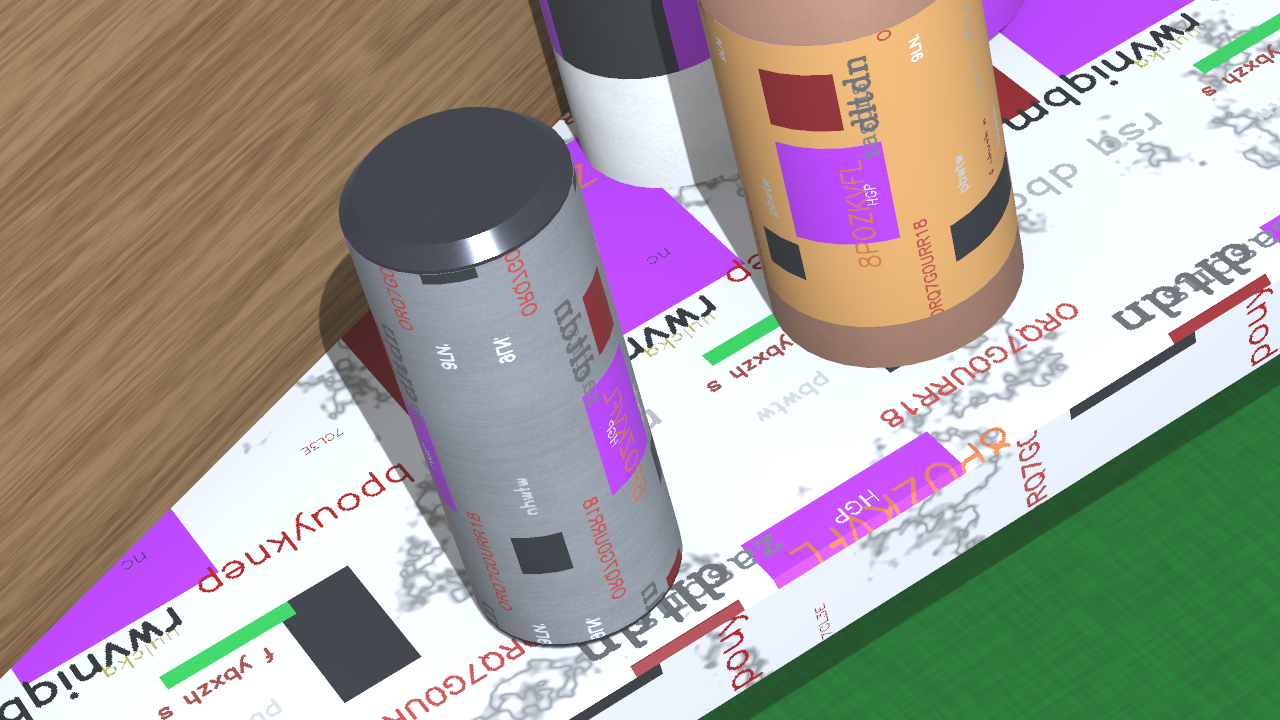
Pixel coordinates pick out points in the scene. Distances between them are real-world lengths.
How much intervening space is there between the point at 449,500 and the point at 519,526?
0.02m

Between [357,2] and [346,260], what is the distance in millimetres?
73

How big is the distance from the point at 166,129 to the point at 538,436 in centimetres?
14.0

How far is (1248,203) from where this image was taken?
0.83 m

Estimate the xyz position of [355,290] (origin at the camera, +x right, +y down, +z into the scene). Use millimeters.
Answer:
(-78, -19, 866)

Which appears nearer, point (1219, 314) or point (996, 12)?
point (1219, 314)

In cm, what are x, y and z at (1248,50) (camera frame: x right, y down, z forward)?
(16.8, -8.6, 87.6)

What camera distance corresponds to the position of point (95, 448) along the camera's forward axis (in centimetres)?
80.3

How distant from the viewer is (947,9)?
0.75 metres

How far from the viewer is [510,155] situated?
69.6 centimetres

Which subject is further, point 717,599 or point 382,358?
point 382,358

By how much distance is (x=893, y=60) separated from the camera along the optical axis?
2.455 ft

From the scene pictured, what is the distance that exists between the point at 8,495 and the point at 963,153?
25.0 cm

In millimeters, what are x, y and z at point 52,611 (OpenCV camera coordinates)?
(-150, 64, 810)

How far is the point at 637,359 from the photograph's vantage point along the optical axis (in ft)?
2.75

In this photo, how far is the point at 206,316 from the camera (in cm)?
82.1

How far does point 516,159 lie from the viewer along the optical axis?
2.278 feet

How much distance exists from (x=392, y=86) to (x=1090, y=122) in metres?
0.19

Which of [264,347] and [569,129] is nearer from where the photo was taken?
[264,347]

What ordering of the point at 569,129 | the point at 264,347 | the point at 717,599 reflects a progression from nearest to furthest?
the point at 717,599
the point at 264,347
the point at 569,129

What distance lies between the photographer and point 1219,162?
33.30 inches

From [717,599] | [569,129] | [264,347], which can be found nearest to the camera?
[717,599]

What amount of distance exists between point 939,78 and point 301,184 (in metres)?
0.18
